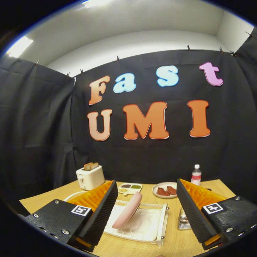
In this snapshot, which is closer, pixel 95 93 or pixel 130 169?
pixel 130 169

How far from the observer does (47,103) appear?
95.4cm

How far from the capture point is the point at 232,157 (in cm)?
56.1

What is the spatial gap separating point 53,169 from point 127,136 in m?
0.791

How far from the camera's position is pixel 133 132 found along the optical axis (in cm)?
87.0

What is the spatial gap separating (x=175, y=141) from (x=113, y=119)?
0.528 metres

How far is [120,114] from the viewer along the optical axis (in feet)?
3.071

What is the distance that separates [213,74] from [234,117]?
0.457 meters

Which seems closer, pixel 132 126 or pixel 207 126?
pixel 207 126

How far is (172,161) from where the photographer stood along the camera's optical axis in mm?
734

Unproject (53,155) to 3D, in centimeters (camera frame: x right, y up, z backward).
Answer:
(-72.0, -27.0, -91.1)

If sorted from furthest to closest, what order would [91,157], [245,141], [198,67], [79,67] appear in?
1. [79,67]
2. [91,157]
3. [198,67]
4. [245,141]

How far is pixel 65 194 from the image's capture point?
0.544 meters

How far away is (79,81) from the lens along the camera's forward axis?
1227mm

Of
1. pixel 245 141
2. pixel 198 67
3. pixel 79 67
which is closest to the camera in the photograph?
pixel 245 141

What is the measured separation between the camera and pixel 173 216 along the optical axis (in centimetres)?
31.7

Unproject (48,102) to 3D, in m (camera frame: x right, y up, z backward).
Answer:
(-0.831, 0.310, -0.961)

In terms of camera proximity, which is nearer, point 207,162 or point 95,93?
point 207,162

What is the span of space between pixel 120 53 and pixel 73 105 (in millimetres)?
895

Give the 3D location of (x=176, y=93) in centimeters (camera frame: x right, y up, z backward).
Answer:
(34.5, 30.6, -78.3)

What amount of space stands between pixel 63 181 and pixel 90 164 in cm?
49.9

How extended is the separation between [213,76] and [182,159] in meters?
0.809

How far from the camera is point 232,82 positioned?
599mm
